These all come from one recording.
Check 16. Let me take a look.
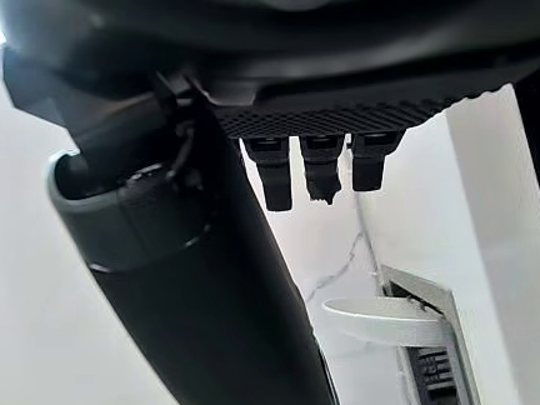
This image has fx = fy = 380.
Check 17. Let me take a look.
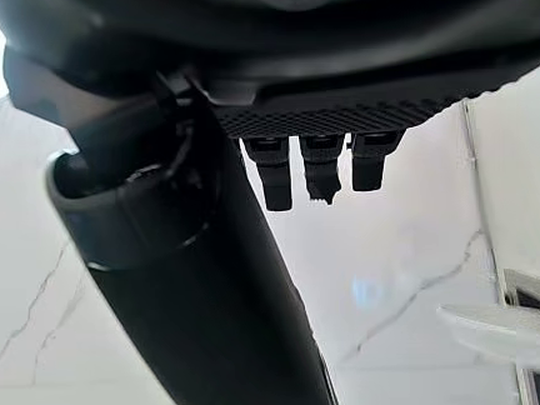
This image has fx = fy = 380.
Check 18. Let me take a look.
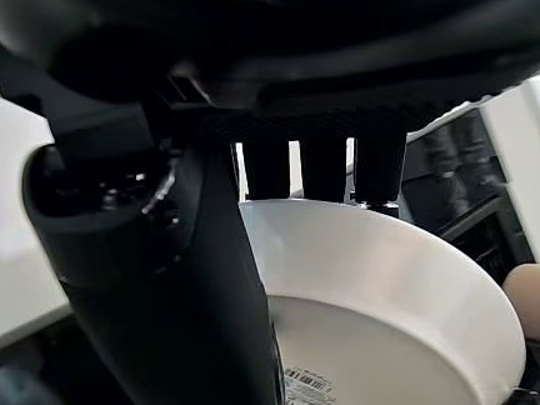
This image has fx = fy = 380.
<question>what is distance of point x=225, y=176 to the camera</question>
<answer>About 6.8 cm</answer>
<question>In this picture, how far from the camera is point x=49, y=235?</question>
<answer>About 5.6 cm</answer>
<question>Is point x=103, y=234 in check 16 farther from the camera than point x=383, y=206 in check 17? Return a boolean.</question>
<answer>False</answer>
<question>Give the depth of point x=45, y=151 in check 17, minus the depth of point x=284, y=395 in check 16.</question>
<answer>97.4 cm</answer>
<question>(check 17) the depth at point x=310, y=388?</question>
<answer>About 7.3 cm</answer>
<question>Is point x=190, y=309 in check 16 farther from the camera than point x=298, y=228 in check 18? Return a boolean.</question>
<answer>False</answer>
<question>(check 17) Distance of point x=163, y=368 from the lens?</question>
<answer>About 6.5 cm</answer>
